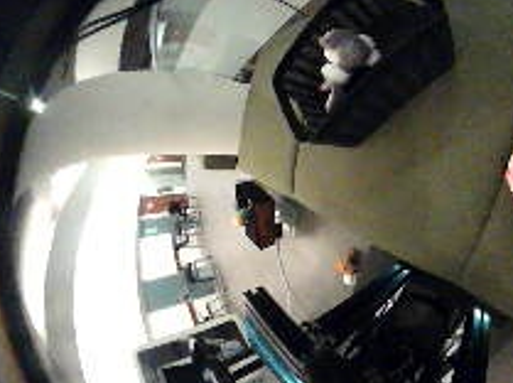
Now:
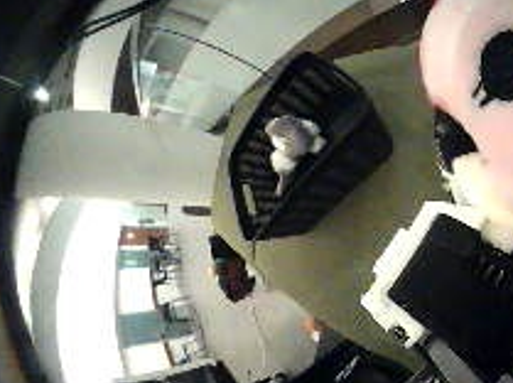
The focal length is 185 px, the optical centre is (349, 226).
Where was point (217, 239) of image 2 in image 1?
[246, 184]
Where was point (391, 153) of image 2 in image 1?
[455, 63]
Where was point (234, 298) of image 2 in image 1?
[263, 244]
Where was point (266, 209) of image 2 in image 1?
[315, 122]
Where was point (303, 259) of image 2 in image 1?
[354, 174]
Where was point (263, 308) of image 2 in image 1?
[291, 255]
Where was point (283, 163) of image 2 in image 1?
[336, 75]
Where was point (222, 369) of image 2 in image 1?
[262, 294]
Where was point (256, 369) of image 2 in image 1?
hidden
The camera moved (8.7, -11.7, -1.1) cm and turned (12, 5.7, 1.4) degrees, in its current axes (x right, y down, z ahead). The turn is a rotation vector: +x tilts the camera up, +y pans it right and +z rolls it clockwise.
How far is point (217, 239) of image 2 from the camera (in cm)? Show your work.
Same point in image 1: (246, 184)
Lens distortion: too large to triangulate
Depth by eye ≈ 123.3 cm
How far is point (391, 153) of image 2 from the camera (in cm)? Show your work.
Same point in image 1: (455, 63)
Lens distortion: too large to triangulate
Depth by eye ≈ 33.5 cm
